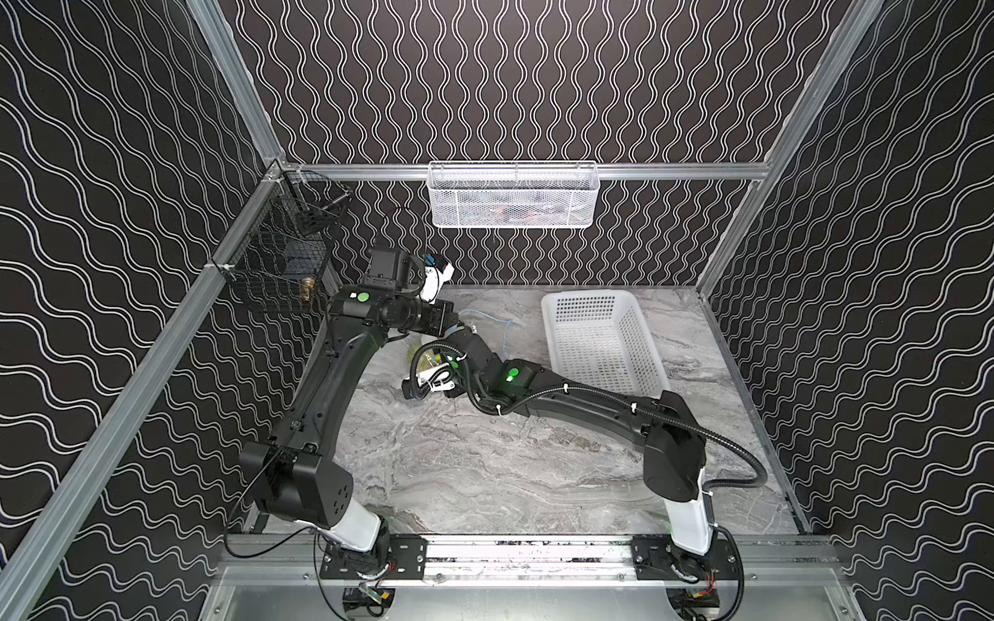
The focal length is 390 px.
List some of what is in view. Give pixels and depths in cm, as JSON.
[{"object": "aluminium left side bar", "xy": [194, 298], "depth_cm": 66.6}, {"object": "aluminium back horizontal bar", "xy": [289, 170], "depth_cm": 92.7}]
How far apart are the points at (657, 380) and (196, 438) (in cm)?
95.2
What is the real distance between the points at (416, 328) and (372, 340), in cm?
15.1
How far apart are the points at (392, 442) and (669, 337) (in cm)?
80.3
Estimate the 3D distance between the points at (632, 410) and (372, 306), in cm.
37.4
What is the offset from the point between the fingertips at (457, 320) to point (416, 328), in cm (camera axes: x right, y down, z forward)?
-6.0, 1.6, -11.2
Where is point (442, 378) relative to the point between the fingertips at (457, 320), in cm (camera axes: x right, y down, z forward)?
-1.8, 10.6, -8.7
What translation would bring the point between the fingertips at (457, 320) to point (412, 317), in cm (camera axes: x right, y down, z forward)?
-6.2, -0.3, -13.5
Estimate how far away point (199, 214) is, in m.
0.706
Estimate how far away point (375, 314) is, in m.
0.523
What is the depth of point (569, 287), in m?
1.272
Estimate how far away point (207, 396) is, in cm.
72.4
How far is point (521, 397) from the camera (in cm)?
57.2
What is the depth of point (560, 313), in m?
1.102
